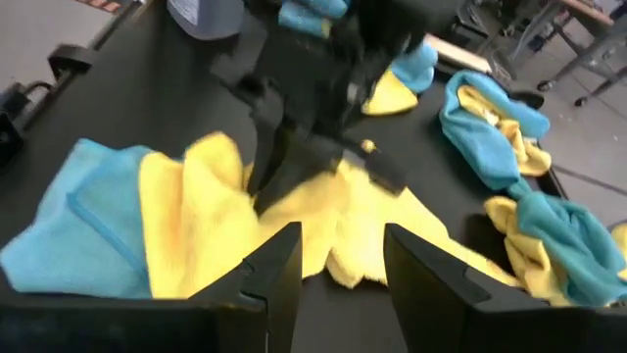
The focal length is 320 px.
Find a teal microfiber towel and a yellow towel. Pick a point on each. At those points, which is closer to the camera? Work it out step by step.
Teal microfiber towel: pixel (74, 255), depth ≈ 22.8 cm
Yellow towel: pixel (532, 157), depth ≈ 56.1 cm
Depths: 22.8 < 56.1
Closer to the camera: teal microfiber towel
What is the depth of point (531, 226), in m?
0.394
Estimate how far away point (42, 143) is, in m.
0.288
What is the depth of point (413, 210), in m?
0.392
